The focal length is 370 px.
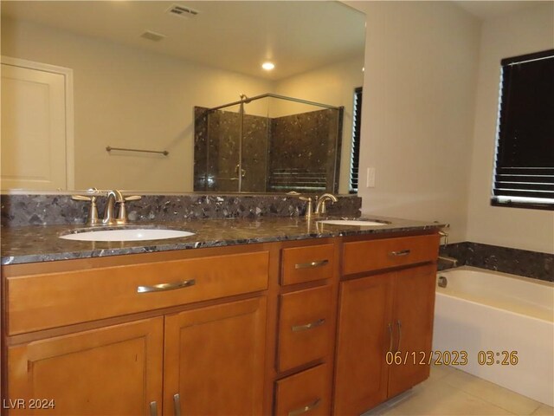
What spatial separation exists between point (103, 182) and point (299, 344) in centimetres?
97

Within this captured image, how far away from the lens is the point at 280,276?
1.27 m

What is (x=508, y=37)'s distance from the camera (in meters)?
2.85

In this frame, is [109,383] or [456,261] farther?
[456,261]

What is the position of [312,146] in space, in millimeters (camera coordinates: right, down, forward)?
(207, -357, 2143)

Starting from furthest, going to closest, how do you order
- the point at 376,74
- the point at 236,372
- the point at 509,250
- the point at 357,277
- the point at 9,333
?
the point at 509,250
the point at 376,74
the point at 357,277
the point at 236,372
the point at 9,333

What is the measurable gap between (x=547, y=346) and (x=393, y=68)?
1.79 metres

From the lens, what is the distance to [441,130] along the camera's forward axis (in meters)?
2.78

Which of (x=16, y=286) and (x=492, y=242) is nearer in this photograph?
(x=16, y=286)

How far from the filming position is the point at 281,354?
4.25ft

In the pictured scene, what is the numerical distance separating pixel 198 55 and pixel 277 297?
1119mm

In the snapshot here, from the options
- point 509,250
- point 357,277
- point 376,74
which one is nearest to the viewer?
point 357,277

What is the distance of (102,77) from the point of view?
4.74ft

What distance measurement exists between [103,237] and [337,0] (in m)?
1.75

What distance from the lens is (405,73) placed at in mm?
2465

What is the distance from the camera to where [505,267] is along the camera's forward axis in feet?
9.37

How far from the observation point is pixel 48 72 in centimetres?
133

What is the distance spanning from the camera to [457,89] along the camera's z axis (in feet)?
9.41

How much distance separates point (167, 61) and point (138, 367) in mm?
1205

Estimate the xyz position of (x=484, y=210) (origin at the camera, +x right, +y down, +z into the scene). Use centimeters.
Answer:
(168, 2, 302)

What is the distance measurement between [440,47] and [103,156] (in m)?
2.42

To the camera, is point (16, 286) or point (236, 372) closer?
point (16, 286)

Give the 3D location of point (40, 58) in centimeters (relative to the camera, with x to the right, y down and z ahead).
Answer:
(-84, -53, 132)
